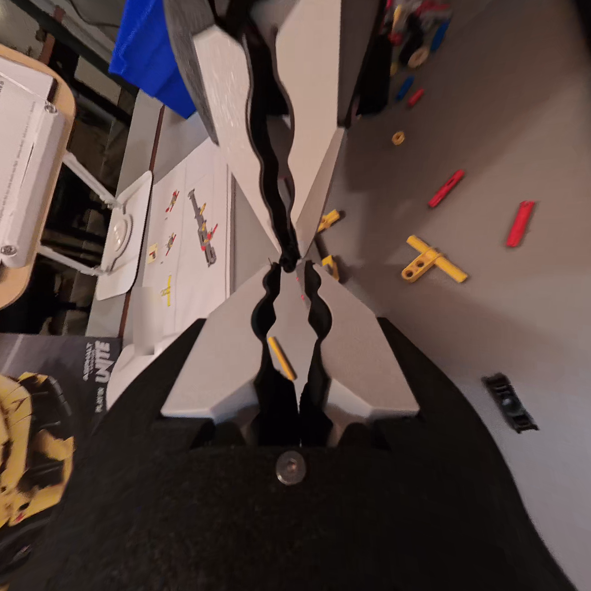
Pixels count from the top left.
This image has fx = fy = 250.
Quick one: depth of the spot at (13, 391) (millimeters)? Just the number. 274
need distance the spot at (343, 103) to the spot at (464, 212)
Answer in millimeters. Just the number. 94
Which object lies further away from the lens, the spot at (7, 97) or the spot at (464, 212)? spot at (7, 97)
How far are the spot at (13, 391) and the spot at (307, 144) from each other (millimeters)? Just the number. 397
